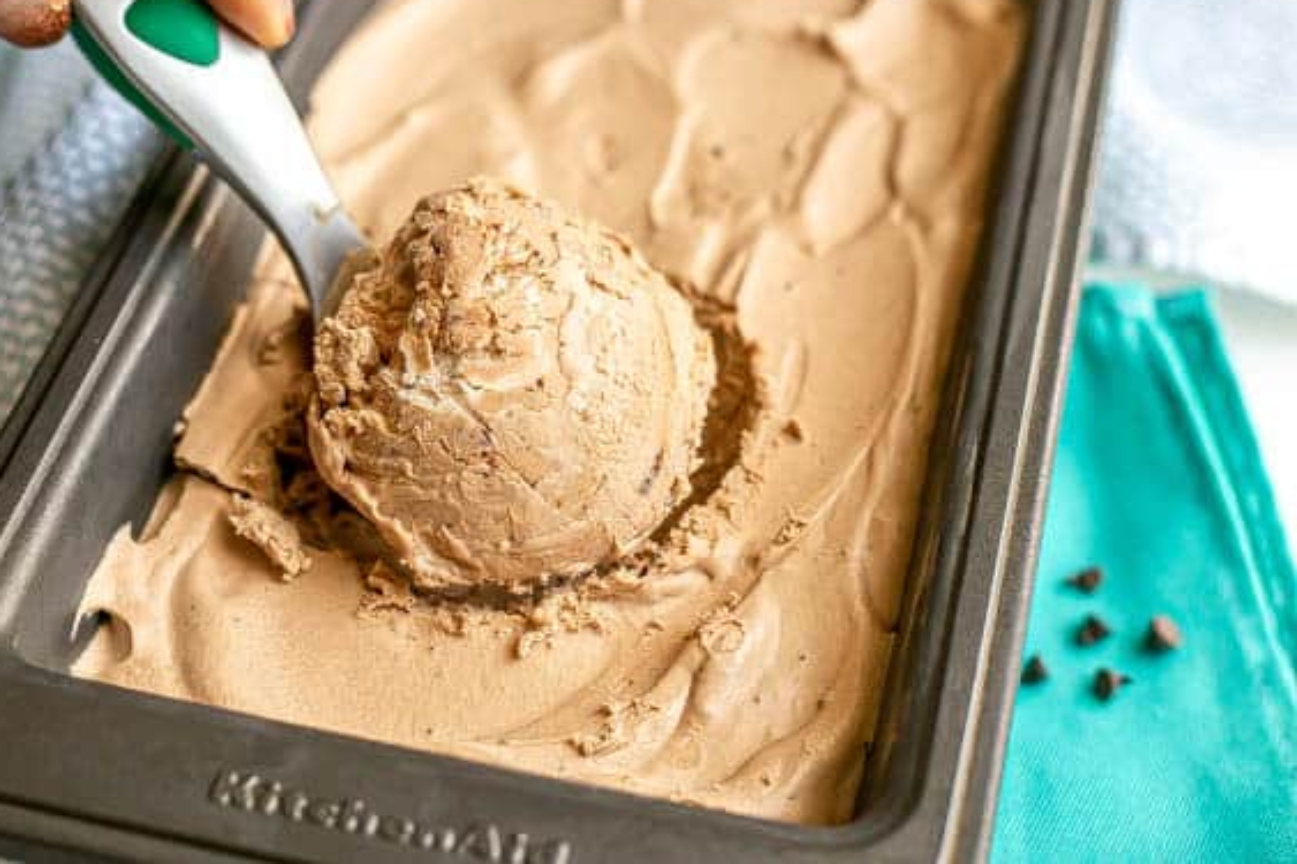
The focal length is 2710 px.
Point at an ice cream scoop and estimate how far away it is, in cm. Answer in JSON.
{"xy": [176, 58], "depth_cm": 43.5}
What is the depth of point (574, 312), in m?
0.422
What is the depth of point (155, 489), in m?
0.443
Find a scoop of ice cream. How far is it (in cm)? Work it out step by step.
Pixel: (507, 392)
Edges: (355, 277), (669, 512)
Apparent size = sqrt((669 - 355)**2 + (512 - 277)**2) = 392 px
Real size ~ 6.1 cm
Depth = focal length * real size / apparent size = 2710 * 6.1 / 392 = 42.2 cm
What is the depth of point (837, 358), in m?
0.454
